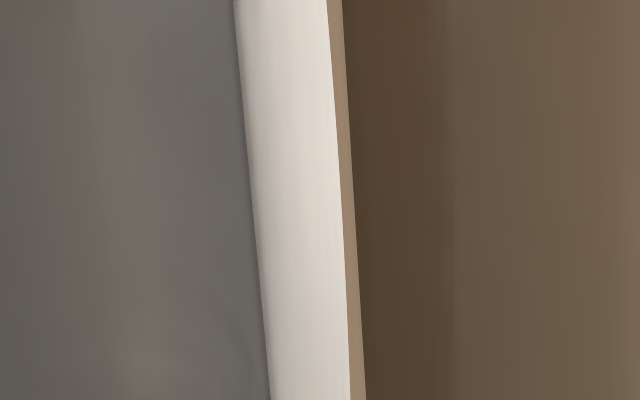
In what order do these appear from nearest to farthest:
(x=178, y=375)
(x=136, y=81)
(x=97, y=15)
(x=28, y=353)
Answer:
(x=28, y=353) → (x=97, y=15) → (x=136, y=81) → (x=178, y=375)

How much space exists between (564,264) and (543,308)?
21mm

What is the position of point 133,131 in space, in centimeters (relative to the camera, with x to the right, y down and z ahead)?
(-13.8, -5.1, 23.1)

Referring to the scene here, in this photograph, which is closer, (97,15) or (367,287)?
(367,287)

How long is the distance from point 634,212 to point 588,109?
47 millimetres

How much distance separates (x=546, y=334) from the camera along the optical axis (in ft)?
0.451

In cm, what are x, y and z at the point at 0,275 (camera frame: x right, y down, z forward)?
(-14.4, 3.4, 14.0)

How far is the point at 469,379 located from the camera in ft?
0.470

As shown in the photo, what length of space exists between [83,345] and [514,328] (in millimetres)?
228

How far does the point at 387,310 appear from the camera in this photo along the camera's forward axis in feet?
0.472

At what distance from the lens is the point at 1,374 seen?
13.8 centimetres

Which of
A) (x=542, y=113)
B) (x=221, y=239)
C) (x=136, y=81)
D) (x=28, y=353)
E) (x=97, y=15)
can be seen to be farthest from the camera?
(x=221, y=239)

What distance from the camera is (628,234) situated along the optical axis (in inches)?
5.09

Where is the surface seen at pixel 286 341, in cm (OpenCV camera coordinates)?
(-5.4, 22.9, 50.3)

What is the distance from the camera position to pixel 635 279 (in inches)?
5.15

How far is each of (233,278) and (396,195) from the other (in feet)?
1.025

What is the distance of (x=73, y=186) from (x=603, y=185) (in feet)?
0.864

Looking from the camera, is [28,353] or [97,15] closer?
[28,353]

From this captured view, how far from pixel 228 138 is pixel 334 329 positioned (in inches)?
12.99

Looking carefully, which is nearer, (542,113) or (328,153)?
(542,113)

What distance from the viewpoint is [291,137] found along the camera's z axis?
46.6 centimetres

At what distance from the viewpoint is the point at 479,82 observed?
0.129m

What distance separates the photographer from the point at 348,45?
13.3cm
